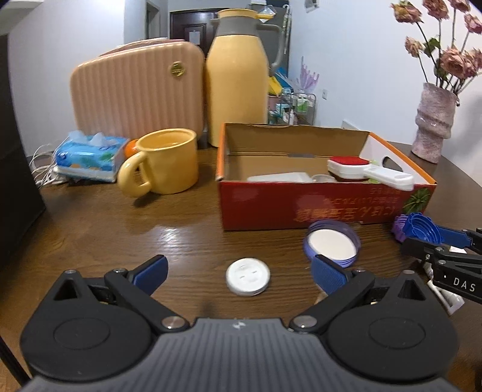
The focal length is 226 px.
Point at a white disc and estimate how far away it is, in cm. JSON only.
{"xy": [248, 276], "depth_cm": 20.7}
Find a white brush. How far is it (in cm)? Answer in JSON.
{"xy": [361, 171], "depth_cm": 28.8}
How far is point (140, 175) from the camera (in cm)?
36.3
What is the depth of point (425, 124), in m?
0.469
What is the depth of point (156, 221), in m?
0.284
